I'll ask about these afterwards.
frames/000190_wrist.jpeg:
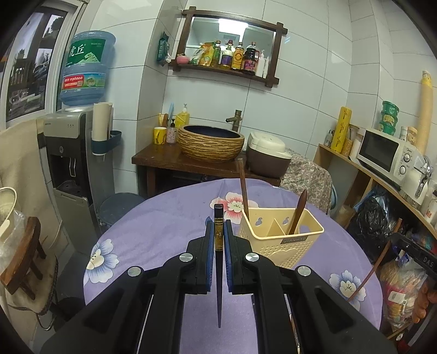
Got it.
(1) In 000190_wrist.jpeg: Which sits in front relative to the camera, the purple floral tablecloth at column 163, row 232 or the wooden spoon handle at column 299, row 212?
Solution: wooden spoon handle
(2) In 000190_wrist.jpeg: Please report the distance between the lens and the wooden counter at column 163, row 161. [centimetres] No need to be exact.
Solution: 81
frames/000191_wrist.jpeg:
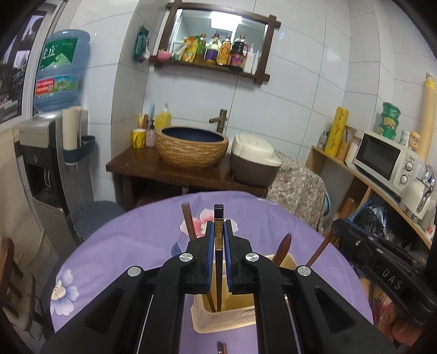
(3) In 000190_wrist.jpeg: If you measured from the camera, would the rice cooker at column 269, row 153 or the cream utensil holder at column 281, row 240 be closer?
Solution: cream utensil holder
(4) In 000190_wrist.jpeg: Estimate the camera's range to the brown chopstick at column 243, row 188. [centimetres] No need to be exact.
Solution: 25
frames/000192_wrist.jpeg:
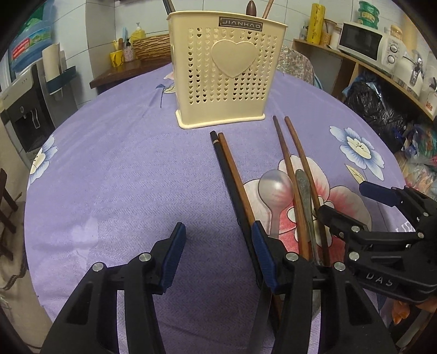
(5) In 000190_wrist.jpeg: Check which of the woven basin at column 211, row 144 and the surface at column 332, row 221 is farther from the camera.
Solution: woven basin at column 211, row 144
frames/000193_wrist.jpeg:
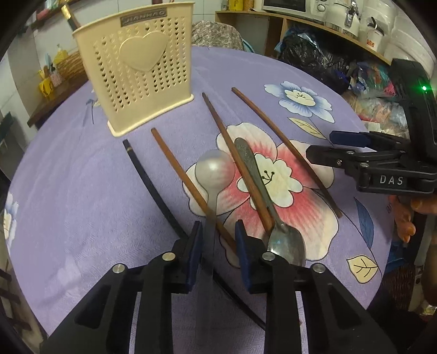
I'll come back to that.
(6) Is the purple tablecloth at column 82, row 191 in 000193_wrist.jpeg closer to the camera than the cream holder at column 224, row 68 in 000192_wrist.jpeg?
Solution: yes
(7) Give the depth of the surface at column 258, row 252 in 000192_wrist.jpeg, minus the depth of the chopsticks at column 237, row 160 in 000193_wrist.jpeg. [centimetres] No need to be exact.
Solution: -6
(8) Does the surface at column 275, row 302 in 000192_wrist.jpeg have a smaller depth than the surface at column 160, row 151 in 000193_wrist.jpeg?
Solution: yes
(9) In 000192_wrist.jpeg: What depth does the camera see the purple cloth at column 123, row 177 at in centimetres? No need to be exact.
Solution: 16
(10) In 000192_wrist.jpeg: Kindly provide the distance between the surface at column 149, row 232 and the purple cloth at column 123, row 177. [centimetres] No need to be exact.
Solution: 7
